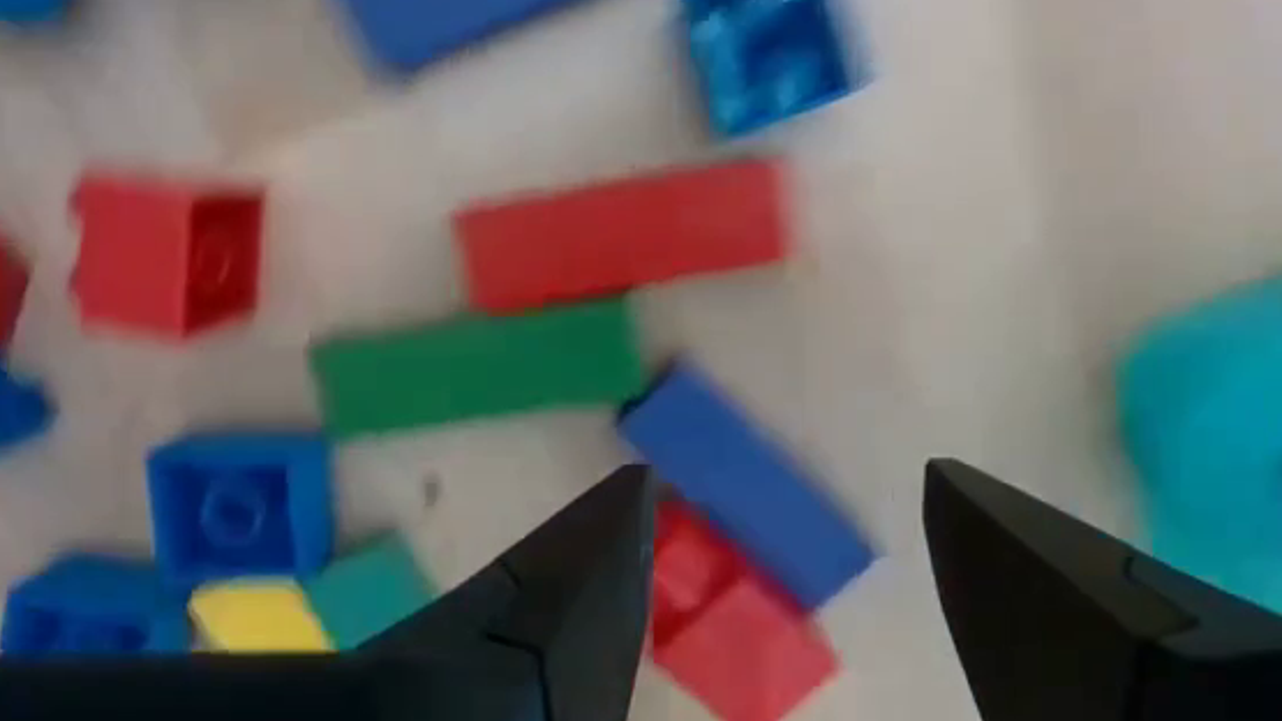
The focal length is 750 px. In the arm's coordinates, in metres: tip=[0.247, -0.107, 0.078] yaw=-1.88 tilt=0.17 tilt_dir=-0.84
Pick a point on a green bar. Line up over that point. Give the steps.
Green bar: at (470, 366)
Where the gripper would land: (725, 368)
Offset right in the image ≈ -0.061 m
Offset up in the image ≈ 0.005 m
Image right, in the arm's axes = (cos(yaw), sin(yaw)) = (cos(-1.88), sin(-1.88)) = (-0.304, -0.953)
Image up, in the arm's axes = (-sin(yaw), cos(yaw)) = (0.953, -0.304)
Move = offset right × image right + offset up × image up = -0.061 × (-0.304, -0.953) + 0.005 × (0.953, -0.304) = (0.023, 0.057) m
Target = tip + move = (0.247, -0.107) + (0.023, 0.057) = (0.270, -0.050) m
Distance to move = √(0.023² + 0.057²) = 0.061 m
Lined up before the move (within 0.02 m)? 0.061 ≥ 0.02, so no
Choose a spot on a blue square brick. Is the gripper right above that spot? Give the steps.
Blue square brick: at (239, 486)
Where the gripper would land: (725, 368)
Offset right in the image ≈ -0.114 m
Offset up in the image ≈ -0.022 m
Image right, in the arm's axes = (cos(yaw), sin(yaw)) = (cos(-1.88), sin(-1.88)) = (-0.304, -0.953)
Image up, in the arm's axes = (-sin(yaw), cos(yaw)) = (0.953, -0.304)
Move = offset right × image right + offset up × image up = -0.114 × (-0.304, -0.953) + (-0.022) × (0.953, -0.304) = (0.014, 0.115) m
Target = tip + move = (0.247, -0.107) + (0.014, 0.115) = (0.261, 0.008) m
Distance to move = √(0.014² + 0.115²) = 0.116 m
Lined up (within 0.02 m)? 0.116 ≥ 0.02, so no
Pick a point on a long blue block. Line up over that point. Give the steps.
Long blue block: at (738, 477)
Where the gripper would land: (725, 368)
Offset right in the image ≈ 0.003 m
Offset up in the image ≈ -0.025 m
Image right, in the arm's axes = (cos(yaw), sin(yaw)) = (cos(-1.88), sin(-1.88)) = (-0.304, -0.953)
Image up, in the arm's axes = (-sin(yaw), cos(yaw)) = (0.953, -0.304)
Move = offset right × image right + offset up × image up = 0.003 × (-0.304, -0.953) + (-0.025) × (0.953, -0.304) = (-0.025, 0.005) m
Target = tip + move = (0.247, -0.107) + (-0.025, 0.005) = (0.222, -0.102) m
Distance to move = √((-0.025)² + 0.005²) = 0.025 m
Lined up before the move (within 0.02 m)? 0.025 ≥ 0.02, so no
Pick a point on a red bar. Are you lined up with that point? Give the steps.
Red bar: at (599, 239)
Where the gripper would land: (725, 368)
Offset right in the image ≈ -0.031 m
Offset up in the image ≈ 0.033 m
Image right, in the arm's axes = (cos(yaw), sin(yaw)) = (cos(-1.88), sin(-1.88)) = (-0.304, -0.953)
Image up, in the arm's axes = (-sin(yaw), cos(yaw)) = (0.953, -0.304)
Move = offset right × image right + offset up × image up = -0.031 × (-0.304, -0.953) + 0.033 × (0.953, -0.304) = (0.041, 0.020) m
Target = tip + move = (0.247, -0.107) + (0.041, 0.020) = (0.288, -0.087) m
Distance to move = √(0.041² + 0.020²) = 0.046 m
Lined up (within 0.02 m)? 0.046 ≥ 0.02, so no
